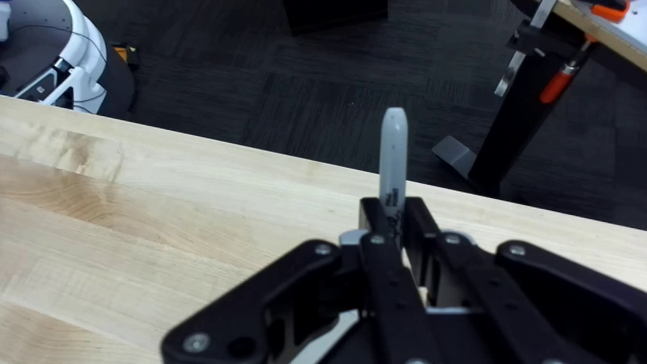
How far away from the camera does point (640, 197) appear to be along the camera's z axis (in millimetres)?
1151

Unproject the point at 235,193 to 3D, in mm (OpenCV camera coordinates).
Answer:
(-81, 11, 359)

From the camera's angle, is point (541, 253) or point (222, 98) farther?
point (222, 98)

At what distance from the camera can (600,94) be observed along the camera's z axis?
1299 millimetres

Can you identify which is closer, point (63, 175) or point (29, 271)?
point (29, 271)

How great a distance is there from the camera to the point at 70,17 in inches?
48.77

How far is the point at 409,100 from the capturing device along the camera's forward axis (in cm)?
136.2

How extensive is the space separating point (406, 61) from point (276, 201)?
4.017 feet

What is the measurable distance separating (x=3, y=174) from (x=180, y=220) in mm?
208

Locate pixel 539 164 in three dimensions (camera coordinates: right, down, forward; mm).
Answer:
(681, -55, 1236)

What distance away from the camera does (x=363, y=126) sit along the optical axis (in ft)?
4.393

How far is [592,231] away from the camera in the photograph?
306mm

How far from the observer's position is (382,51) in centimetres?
146.2

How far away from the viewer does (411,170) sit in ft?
4.114

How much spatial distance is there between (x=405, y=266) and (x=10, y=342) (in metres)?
0.383

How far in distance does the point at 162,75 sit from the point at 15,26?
467mm

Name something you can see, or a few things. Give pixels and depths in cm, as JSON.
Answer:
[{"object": "black pen", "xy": [394, 162], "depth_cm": 16.0}]

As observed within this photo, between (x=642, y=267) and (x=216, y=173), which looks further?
(x=216, y=173)
